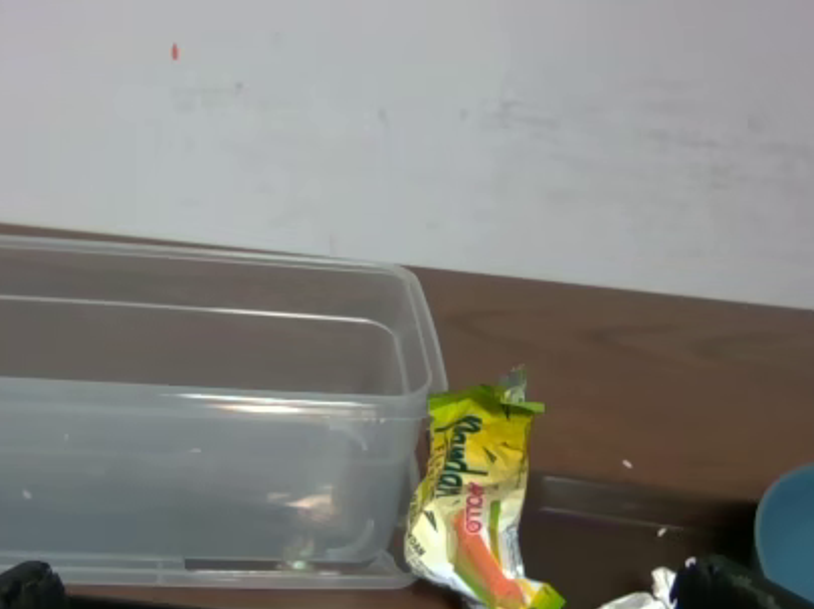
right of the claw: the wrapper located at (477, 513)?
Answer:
yep
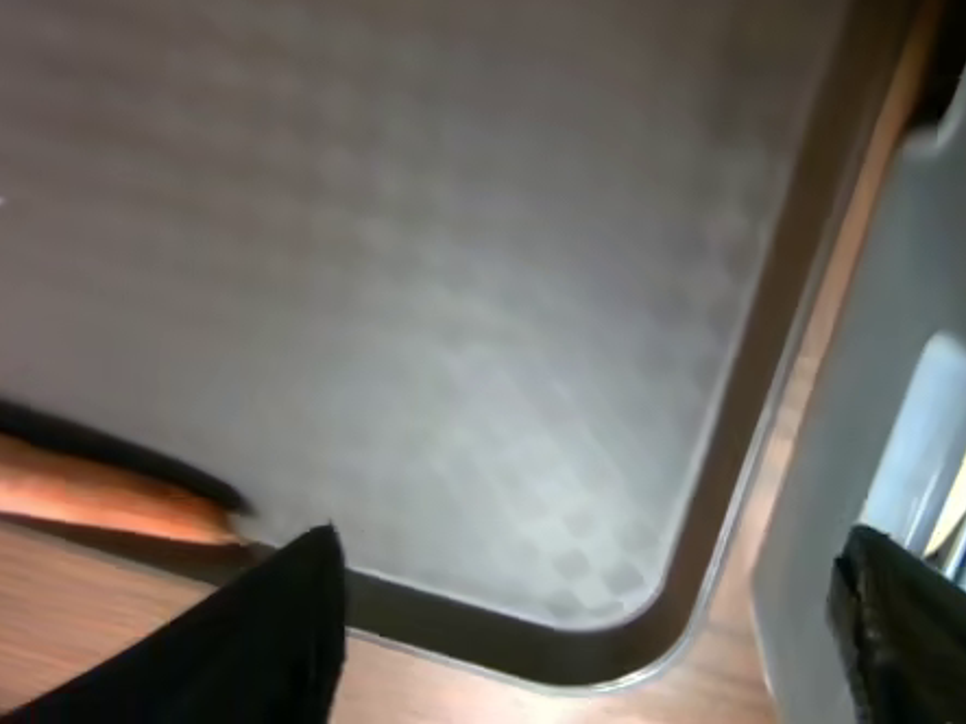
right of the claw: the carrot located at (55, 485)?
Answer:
nope
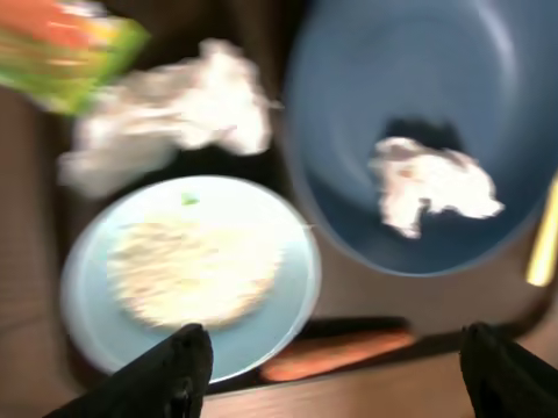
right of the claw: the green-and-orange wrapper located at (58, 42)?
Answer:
nope
